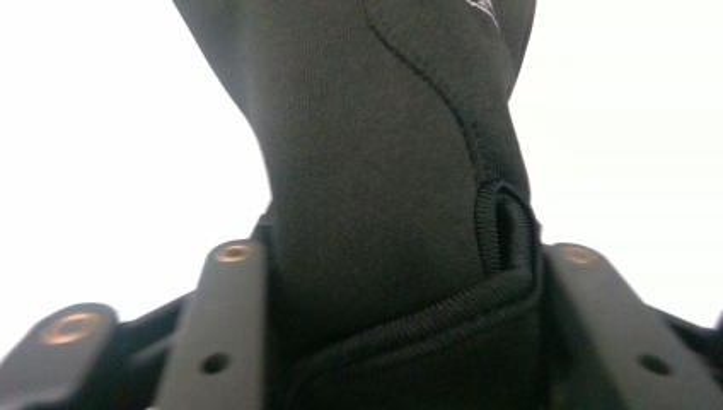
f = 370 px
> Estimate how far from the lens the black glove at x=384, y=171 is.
3.0in.
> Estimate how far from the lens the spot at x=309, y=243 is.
3.0in.
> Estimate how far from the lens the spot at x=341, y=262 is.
3.0in.
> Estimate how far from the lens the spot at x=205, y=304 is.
2.6in.
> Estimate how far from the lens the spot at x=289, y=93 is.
3.1in.
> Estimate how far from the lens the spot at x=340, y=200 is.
3.0in.
